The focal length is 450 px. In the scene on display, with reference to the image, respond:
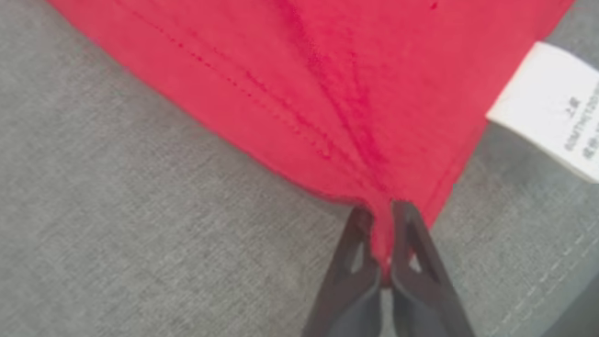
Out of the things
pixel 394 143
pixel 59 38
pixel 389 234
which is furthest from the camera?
pixel 59 38

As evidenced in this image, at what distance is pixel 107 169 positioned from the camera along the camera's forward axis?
0.134m

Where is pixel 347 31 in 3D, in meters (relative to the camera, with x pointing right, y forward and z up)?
(0.013, 0.128, 0.039)

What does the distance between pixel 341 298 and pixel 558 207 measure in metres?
0.089

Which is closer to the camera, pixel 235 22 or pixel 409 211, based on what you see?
pixel 409 211

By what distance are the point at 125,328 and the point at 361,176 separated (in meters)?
0.072

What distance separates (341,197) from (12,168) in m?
0.087

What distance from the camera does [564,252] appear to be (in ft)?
0.420

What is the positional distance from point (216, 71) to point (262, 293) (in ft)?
0.200

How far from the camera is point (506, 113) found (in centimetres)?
10.3

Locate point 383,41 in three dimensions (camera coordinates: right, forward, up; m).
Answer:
(0.024, 0.126, 0.036)

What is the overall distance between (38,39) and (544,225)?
0.156 m

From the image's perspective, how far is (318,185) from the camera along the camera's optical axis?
0.120 metres

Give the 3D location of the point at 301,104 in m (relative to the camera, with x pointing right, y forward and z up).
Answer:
(0.001, 0.123, 0.017)

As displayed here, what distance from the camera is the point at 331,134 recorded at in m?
0.120

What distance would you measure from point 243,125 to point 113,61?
0.042 m

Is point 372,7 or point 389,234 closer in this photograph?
point 389,234

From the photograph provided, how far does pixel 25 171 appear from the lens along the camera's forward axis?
0.135m

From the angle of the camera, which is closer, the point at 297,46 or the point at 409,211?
the point at 409,211

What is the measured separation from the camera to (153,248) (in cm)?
13.1

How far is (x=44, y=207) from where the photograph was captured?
0.437 ft

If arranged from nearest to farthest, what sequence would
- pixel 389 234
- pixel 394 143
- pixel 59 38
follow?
pixel 389 234 → pixel 394 143 → pixel 59 38

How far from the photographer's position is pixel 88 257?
131 mm
